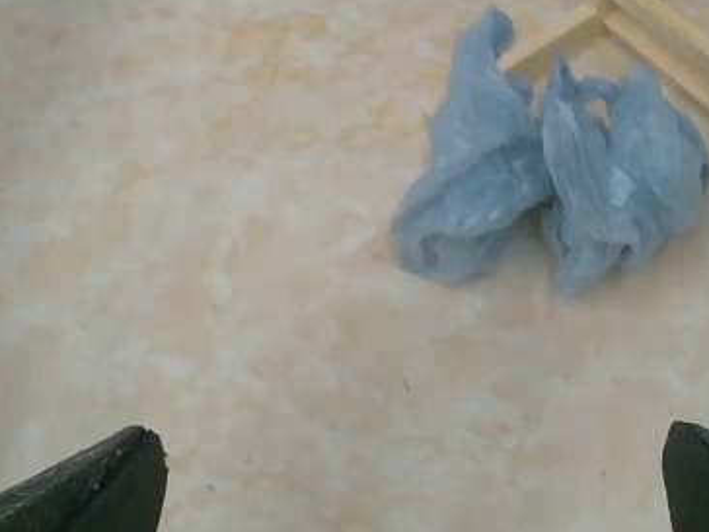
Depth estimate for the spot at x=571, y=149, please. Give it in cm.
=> I'd say 37.3 centimeters.
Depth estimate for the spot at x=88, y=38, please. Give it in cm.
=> I'd say 65.8 centimeters.
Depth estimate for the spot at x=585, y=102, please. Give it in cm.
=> I'd say 40.2 centimeters.
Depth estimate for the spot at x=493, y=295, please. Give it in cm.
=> I'd say 46.2 centimeters.
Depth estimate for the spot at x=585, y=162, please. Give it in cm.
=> I'd say 37.6 centimeters.
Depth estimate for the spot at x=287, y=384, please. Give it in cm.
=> I'd say 46.6 centimeters.
